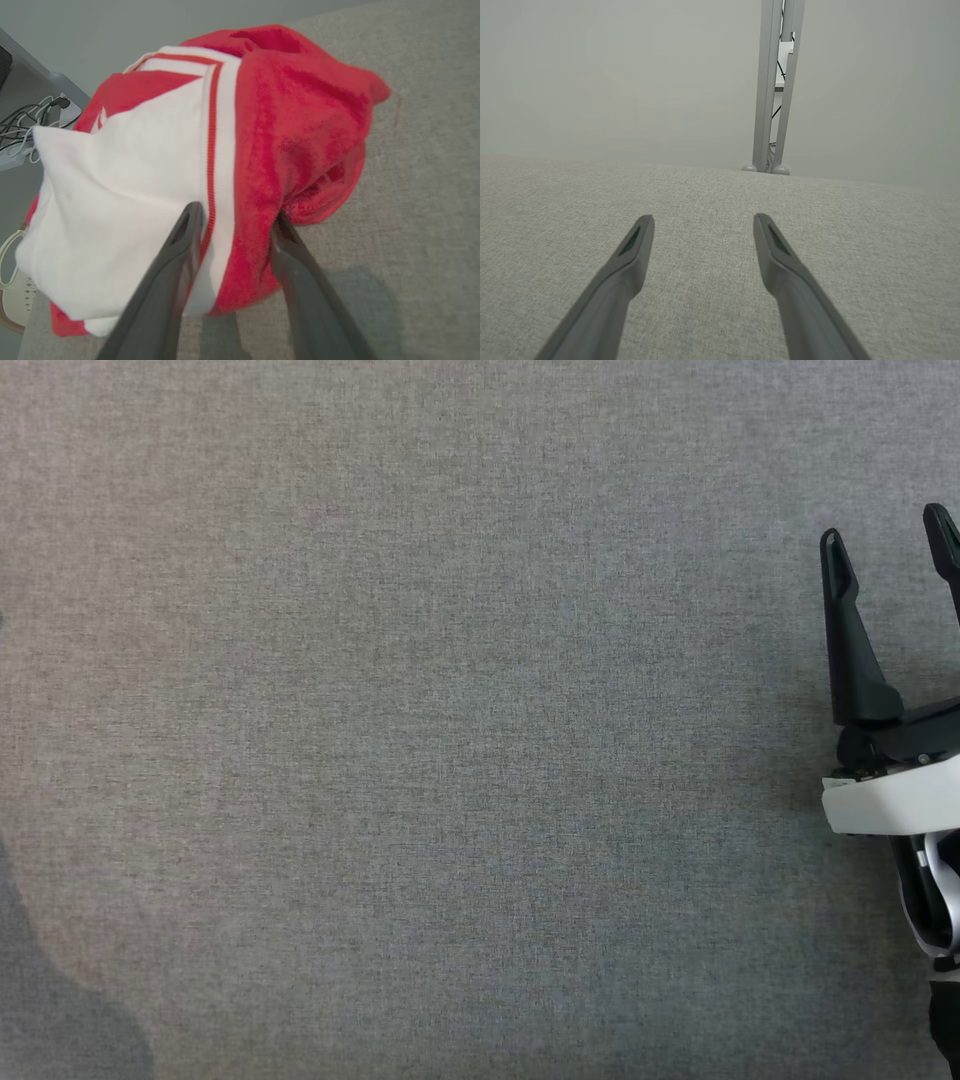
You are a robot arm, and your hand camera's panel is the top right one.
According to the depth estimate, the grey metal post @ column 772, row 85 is fifty-two centimetres from the camera.
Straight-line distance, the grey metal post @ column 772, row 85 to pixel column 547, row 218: forty-six centimetres.
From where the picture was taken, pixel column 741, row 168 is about sixty-one centimetres away.
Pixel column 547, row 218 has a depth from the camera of twenty centimetres.
